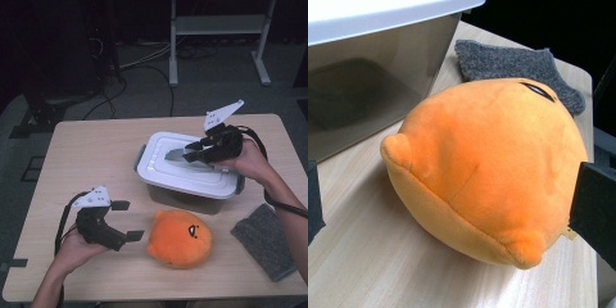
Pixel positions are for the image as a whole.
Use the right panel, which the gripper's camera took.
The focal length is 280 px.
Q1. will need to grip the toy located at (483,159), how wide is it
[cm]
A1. Just about 12.0 centimetres.

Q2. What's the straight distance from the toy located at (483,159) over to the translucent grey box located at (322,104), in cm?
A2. Best guess: 12.2 centimetres.

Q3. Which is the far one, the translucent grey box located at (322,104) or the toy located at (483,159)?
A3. The translucent grey box.

